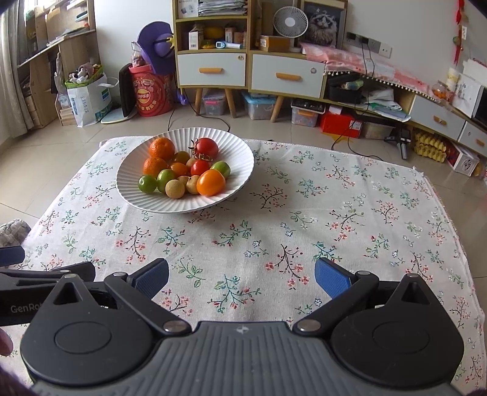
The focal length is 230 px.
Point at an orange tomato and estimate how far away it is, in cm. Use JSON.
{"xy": [210, 183], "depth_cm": 27.4}
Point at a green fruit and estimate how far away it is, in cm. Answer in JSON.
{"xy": [148, 183], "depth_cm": 28.1}
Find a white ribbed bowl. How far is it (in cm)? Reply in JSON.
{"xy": [236, 153], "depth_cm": 34.7}
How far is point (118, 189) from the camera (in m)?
0.272
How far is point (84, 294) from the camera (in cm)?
6.1
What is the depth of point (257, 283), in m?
0.235
